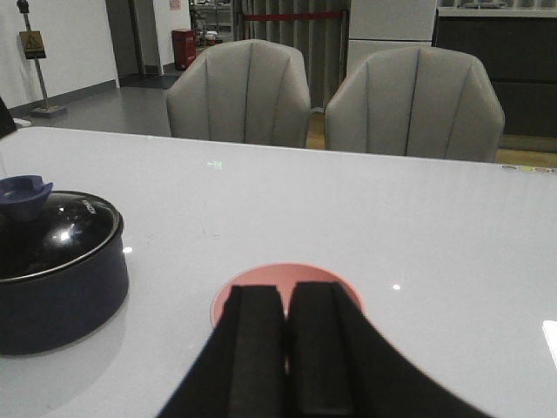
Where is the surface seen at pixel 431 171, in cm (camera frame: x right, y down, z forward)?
(28.5, -5.3, 81.7)

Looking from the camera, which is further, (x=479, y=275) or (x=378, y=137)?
(x=378, y=137)

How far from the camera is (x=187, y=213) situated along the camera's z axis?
67.8 centimetres

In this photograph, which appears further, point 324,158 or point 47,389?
point 324,158

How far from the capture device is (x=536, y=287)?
0.502 m

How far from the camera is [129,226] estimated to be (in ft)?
2.106

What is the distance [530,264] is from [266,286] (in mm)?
531

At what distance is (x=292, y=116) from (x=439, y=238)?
2.619ft

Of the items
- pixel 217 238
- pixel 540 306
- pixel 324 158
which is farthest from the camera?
pixel 324 158

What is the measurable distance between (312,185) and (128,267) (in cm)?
35.3

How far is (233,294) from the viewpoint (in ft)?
0.387

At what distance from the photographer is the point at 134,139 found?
1034 millimetres

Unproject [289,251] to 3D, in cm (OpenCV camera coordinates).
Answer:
(1.0, 7.0, 57.6)

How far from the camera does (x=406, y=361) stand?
0.085 metres

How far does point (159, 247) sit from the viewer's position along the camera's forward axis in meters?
0.589

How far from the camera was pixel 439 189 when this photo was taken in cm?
74.8

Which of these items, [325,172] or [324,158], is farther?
[324,158]

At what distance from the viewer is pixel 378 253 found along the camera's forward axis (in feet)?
1.861

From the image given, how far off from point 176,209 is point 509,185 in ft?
1.895

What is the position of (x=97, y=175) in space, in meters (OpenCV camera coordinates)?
(-0.361, -0.047, 0.836)

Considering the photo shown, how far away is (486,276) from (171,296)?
1.242ft

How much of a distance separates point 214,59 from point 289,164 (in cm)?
69.4

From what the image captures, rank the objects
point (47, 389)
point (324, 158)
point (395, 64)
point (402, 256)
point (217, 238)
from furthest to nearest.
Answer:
point (395, 64), point (324, 158), point (217, 238), point (402, 256), point (47, 389)
